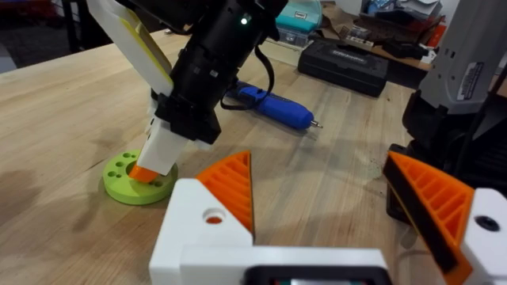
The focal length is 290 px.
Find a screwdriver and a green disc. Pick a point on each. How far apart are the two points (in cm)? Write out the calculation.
Screwdriver: pixel (273, 108), depth ≈ 55.3 cm
Green disc: pixel (131, 191), depth ≈ 34.0 cm
Difference across the image ≈ 22.2 cm
Depth difference = 55.3 - 34.0 = 21.3 cm
Straight-line distance = sqrt(difference across the image^2 + depth difference^2) = sqrt(22.2^2 + 21.3^2) = 30.8 cm
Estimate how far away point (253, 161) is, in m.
0.453
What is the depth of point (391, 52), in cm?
151.5
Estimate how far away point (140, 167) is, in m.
0.299
